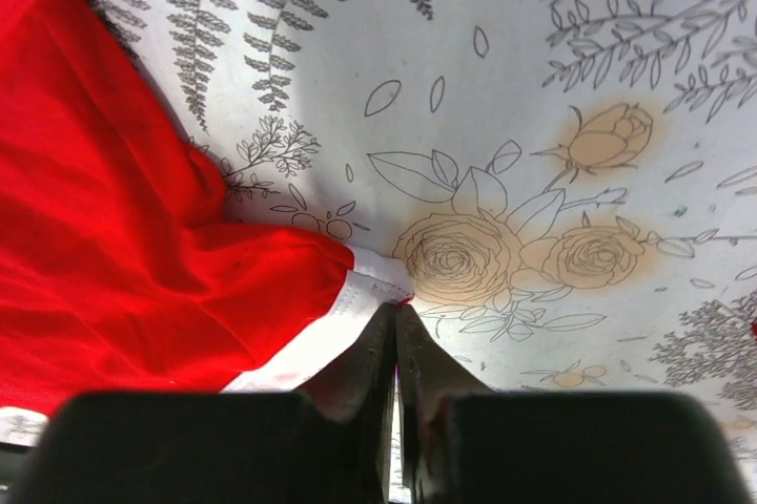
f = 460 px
whats the distance gripper tips -> the red cloth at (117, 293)
4 inches
